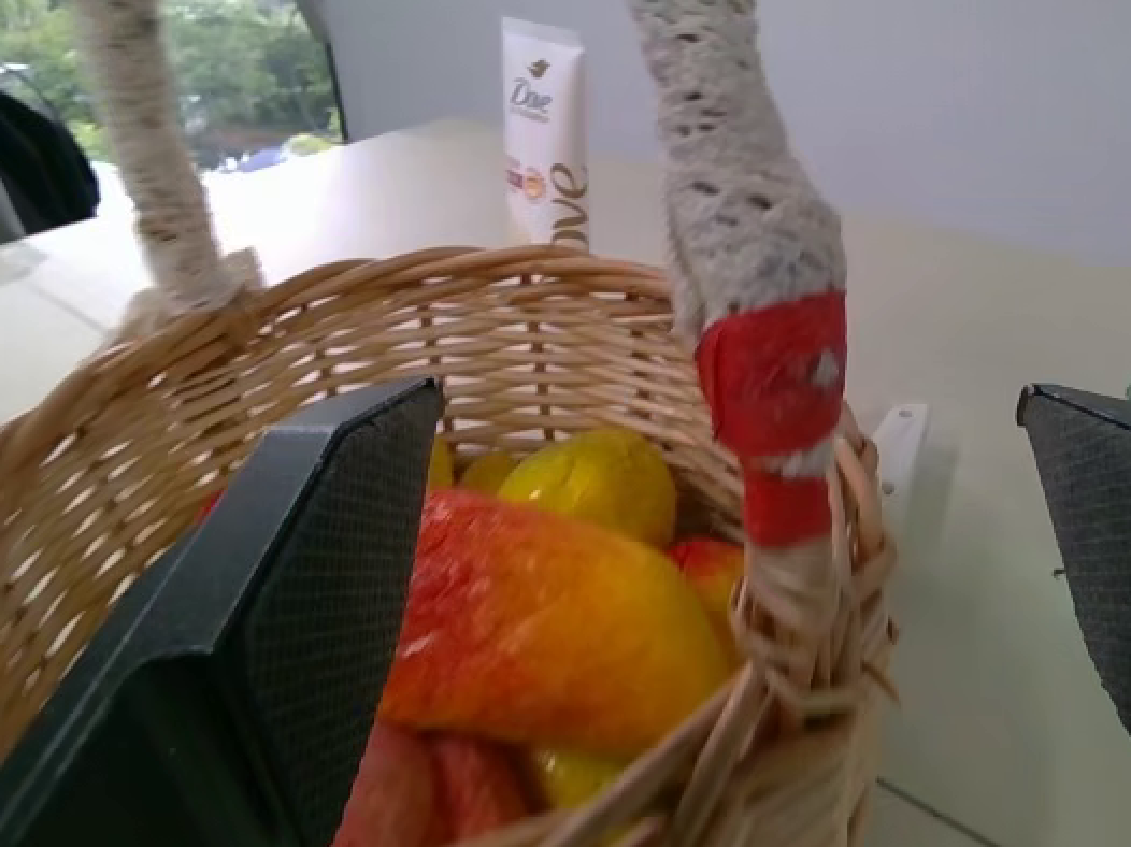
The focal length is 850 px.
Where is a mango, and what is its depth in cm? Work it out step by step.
Location: (551, 633)
Edges: (541, 744), (590, 526)
Size in pixels = √((590 − 541)² + (744 − 526)²) = 223 px
True size ≈ 4.6 cm
Depth = focal length × true size ÷ size in pixels = 850 × 4.6 ÷ 223 = 17.5 cm
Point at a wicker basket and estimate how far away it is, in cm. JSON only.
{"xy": [545, 342], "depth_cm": 26.7}
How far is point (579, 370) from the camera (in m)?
0.267
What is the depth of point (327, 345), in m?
0.252
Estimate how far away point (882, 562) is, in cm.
17.1
